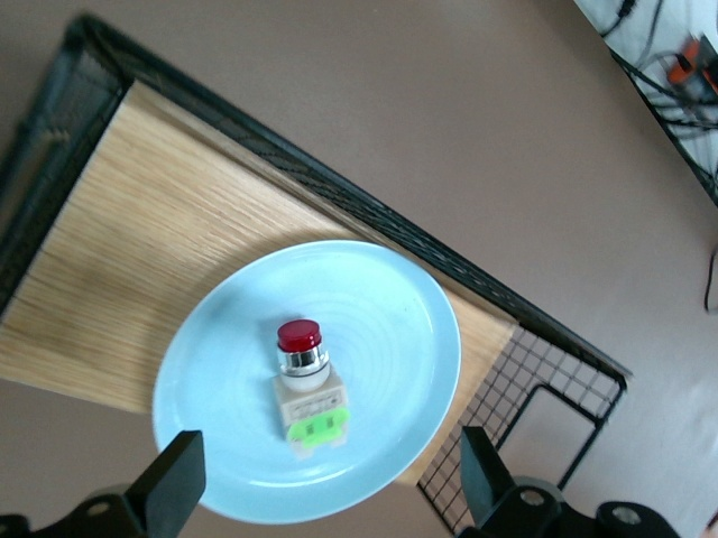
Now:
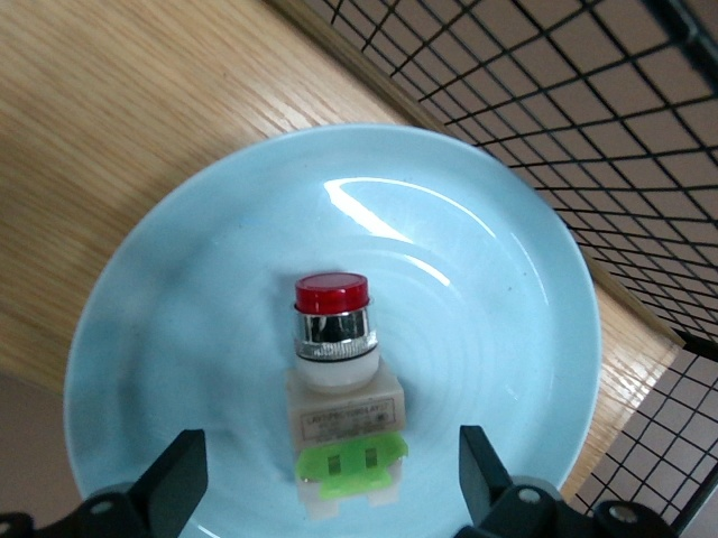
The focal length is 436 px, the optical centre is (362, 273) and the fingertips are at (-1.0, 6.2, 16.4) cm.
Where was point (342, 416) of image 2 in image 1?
[312, 404]
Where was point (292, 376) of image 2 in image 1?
[280, 383]
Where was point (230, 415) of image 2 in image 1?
[241, 407]
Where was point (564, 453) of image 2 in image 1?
[445, 399]
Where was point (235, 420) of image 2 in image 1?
[244, 410]
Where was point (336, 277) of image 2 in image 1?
[300, 325]
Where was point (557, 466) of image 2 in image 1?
[440, 408]
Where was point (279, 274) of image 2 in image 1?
[264, 322]
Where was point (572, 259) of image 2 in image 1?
[439, 293]
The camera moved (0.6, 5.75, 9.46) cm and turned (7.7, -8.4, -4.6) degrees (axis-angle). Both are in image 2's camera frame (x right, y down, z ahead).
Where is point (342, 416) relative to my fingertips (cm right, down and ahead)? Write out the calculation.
Match in image 1: (312, 404)
Lens distortion: small
Corrected for the turn = (312, 404) rotated by (-7.7, 8.4, 4.6) degrees = (362, 468)
Parallax in y = 468 - 416 = 52 px
Pixels from centre = 468 - 273 = 195 px
Depth = (focal length * move down - pixels from centre * move ahead) / parallax = (436 * 5.75 - 195 * 9.46) / 52 = (2507 - 1844.7) / 52 = 662.3 / 52 = 12.7 cm
Right of the camera = (x - centre x) * depth / focal length = (342 - 362) * 12.7 / 436 = -0.6 cm
Down from the camera = (y - centre y) * depth / focal length = (416 - 273) * 12.7 / 436 = 4.2 cm
From the fingertips = (right, down, depth) - fingertips = (-0.6, 4.2, 12.7) - (-1.0, 6.2, 16.4) = (0.4, -2.0, -3.7) cm
Would the fingertips close on that exact spot? no
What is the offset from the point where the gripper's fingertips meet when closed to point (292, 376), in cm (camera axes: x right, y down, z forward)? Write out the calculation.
Match in image 1: (280, 383)
Lens distortion: small
Corrected for the turn = (280, 383) rotated by (-7.7, 8.4, 4.6) degrees = (332, 441)
Parallax in y = 441 - 376 = 65 px
Pixels from centre = 441 - 273 = 168 px
Depth = (focal length * move down - pixels from centre * move ahead) / parallax = (436 * 5.75 - 168 * 9.46) / 65 = (2507 - 1589.28) / 65 = 917.72 / 65 = 14.1 cm
Right of the camera = (x - centre x) * depth / focal length = (292 - 362) * 14.1 / 436 = -2.3 cm
Down from the camera = (y - centre y) * depth / focal length = (376 - 273) * 14.1 / 436 = 3.3 cm
From the fingertips = (right, down, depth) - fingertips = (-2.3, 3.3, 14.1) - (-1.0, 6.2, 16.4) = (-1.3, -2.9, -2.3) cm
Would the fingertips close on that exact spot? no
